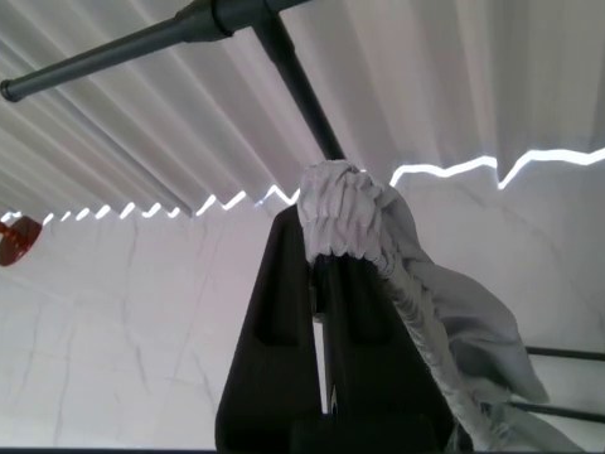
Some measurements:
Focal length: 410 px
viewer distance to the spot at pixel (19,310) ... 207.4 centimeters
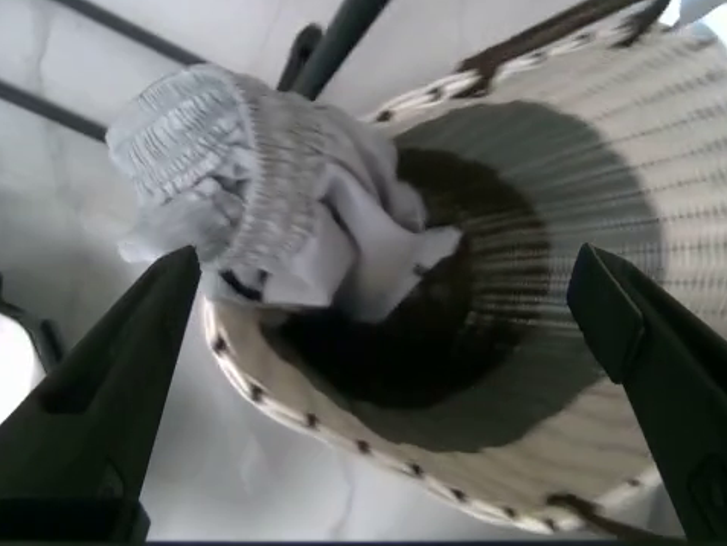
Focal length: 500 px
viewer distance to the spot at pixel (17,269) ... 60.3 centimeters
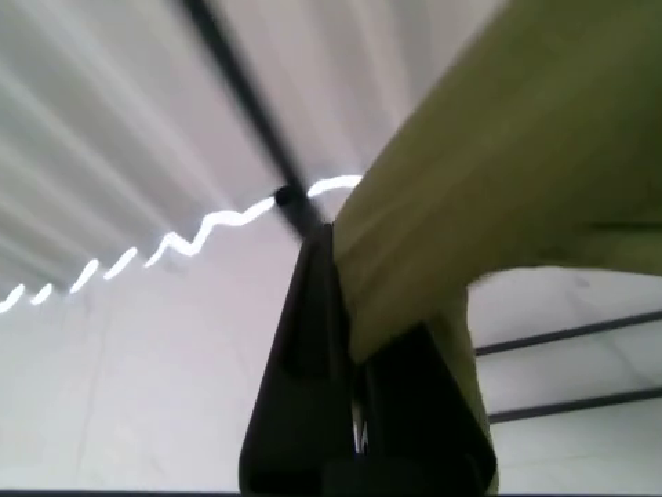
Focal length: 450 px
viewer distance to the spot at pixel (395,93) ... 116.7 centimeters
